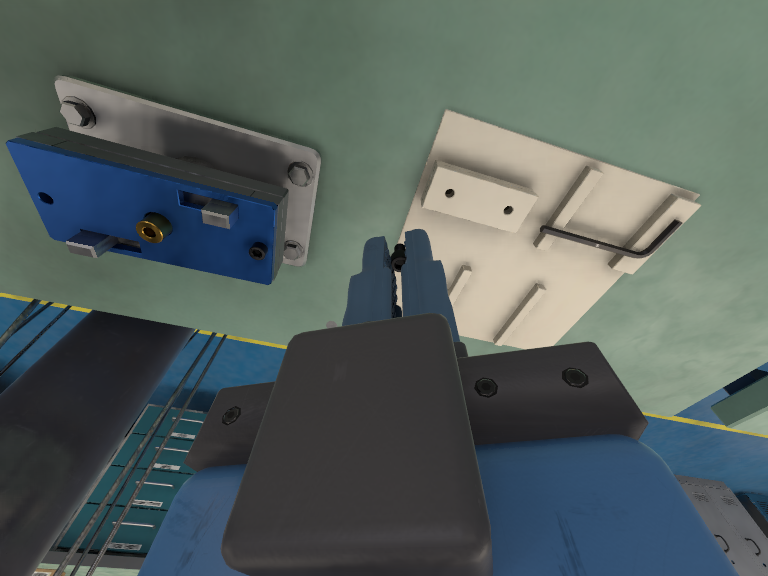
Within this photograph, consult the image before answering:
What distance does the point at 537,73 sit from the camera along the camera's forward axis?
0.592 ft

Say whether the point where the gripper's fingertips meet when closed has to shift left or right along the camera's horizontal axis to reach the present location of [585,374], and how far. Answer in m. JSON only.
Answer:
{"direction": "right", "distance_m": 0.033}

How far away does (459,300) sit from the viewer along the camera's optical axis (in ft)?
0.956

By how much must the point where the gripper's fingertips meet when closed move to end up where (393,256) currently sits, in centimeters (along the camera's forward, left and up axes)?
(-0.5, 0.4, -0.1)

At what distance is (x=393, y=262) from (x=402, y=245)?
0.050 ft

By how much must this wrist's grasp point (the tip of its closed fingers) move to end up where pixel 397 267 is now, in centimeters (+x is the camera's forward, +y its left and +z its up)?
(-0.3, 0.1, -0.6)

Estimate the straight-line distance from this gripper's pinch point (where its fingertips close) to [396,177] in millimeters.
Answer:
90

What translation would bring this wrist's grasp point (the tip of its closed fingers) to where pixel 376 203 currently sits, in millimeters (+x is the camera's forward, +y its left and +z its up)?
(76, 14, 48)

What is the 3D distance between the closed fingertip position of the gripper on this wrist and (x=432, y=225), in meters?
0.096

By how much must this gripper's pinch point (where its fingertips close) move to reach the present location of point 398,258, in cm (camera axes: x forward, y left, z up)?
(-0.7, 0.1, -0.2)

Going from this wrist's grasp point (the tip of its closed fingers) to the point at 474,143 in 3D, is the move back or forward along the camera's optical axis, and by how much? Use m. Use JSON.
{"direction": "forward", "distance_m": 0.046}

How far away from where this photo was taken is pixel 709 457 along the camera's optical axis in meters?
2.439

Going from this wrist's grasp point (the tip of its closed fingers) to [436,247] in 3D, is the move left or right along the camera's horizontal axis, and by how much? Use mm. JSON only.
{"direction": "right", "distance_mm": 35}

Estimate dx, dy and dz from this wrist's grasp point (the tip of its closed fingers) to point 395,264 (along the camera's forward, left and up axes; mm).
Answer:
(-4, 3, -4)

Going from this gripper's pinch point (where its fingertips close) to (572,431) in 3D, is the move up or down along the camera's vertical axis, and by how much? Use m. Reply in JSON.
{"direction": "down", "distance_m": 0.042}

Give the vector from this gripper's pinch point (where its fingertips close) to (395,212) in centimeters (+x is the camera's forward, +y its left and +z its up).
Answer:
(8.0, -0.1, 4.2)

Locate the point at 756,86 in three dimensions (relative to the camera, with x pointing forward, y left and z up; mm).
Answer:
(183, -222, 120)

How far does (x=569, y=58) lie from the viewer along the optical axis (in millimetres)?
176
